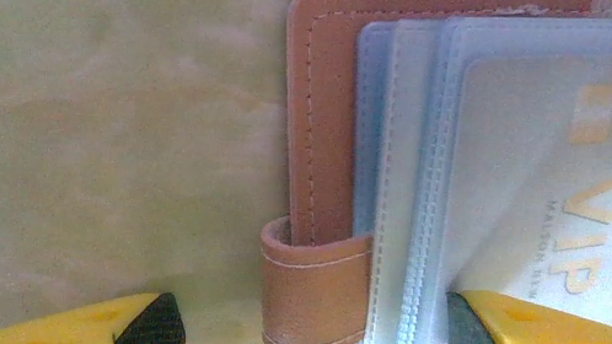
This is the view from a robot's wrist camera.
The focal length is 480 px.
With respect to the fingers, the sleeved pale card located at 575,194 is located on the right.
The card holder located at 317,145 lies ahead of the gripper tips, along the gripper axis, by 0.6 centimeters.
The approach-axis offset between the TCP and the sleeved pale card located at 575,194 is 0.5 centimeters.
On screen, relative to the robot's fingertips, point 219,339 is lower.
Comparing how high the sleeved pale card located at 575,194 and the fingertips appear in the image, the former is higher.
